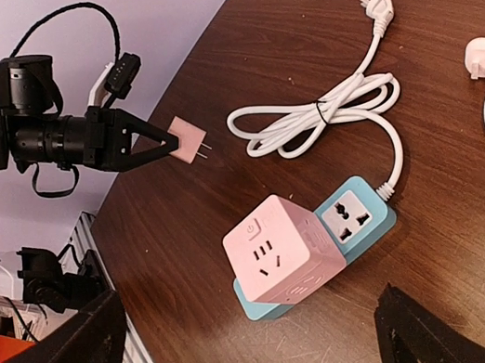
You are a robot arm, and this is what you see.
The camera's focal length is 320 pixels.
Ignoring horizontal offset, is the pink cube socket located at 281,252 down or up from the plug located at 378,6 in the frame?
down
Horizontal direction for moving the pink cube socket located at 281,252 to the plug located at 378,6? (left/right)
right
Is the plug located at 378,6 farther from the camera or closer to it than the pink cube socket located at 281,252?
farther
